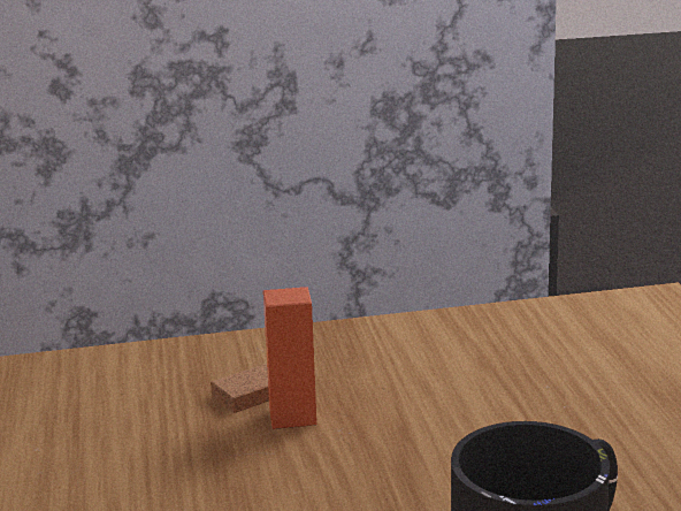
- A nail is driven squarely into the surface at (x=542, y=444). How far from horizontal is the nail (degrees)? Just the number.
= 0
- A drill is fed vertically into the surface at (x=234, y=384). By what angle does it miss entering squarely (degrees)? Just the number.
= 0
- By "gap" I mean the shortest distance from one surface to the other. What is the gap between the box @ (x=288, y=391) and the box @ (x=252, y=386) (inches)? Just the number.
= 0.4
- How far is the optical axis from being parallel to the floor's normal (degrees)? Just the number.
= 68
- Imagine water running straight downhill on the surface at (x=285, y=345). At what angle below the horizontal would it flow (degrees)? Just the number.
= 90
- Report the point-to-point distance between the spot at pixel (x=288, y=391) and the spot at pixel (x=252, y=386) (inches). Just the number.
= 2.0
